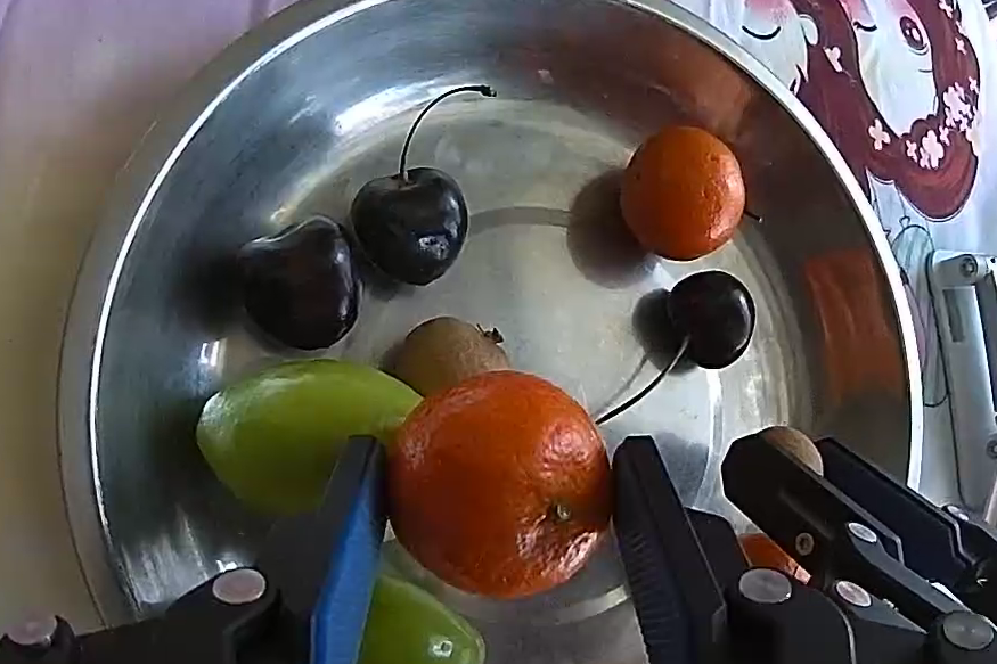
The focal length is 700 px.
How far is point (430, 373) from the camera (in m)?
0.152
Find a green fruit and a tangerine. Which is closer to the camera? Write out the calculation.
Green fruit: pixel (293, 434), depth ~ 13.0 cm
Tangerine: pixel (500, 483), depth ~ 10.3 cm
Comparison: 10.3 < 13.0
Answer: tangerine
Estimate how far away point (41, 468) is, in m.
0.131
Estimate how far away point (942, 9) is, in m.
0.304
